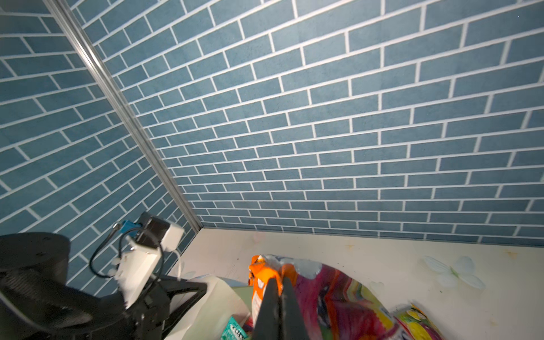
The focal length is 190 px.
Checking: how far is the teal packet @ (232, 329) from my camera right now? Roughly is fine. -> From the viewpoint of this photo, the teal packet @ (232, 329) is 30 centimeters away.
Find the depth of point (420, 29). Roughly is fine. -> From the viewpoint of this photo, point (420, 29) is 34 centimeters away.
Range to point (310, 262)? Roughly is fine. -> The camera is separated from point (310, 262) by 12 centimeters.
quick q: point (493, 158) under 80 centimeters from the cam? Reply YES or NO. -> YES
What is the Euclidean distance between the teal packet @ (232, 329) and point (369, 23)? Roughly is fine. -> The distance of the teal packet @ (232, 329) from point (369, 23) is about 55 centimeters.
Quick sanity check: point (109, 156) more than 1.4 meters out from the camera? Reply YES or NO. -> NO
